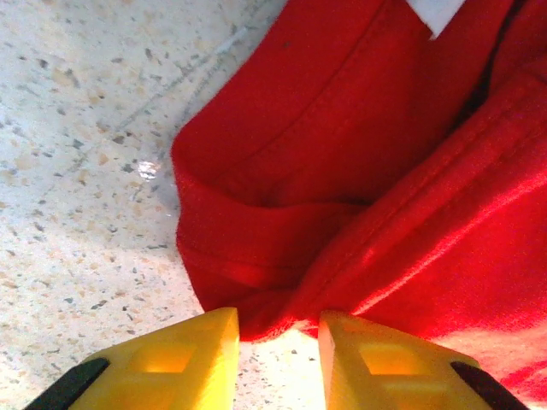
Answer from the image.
The depth at pixel column 294, row 239 is 9 centimeters.
Pixel column 94, row 254 has a depth from the camera of 11 centimeters.
The 3D distance between pixel column 380, row 102 and pixel column 338, row 86 comes to 1 centimeter.
Measured from the camera, pixel column 173, row 301 sits behind pixel column 143, row 79 by 3 centimeters.
Pixel column 380, row 102 is at a depth of 8 centimeters.
Pixel column 338, row 86 sits 8 centimeters from the camera.
The depth at pixel column 428, row 142 is 8 centimeters.
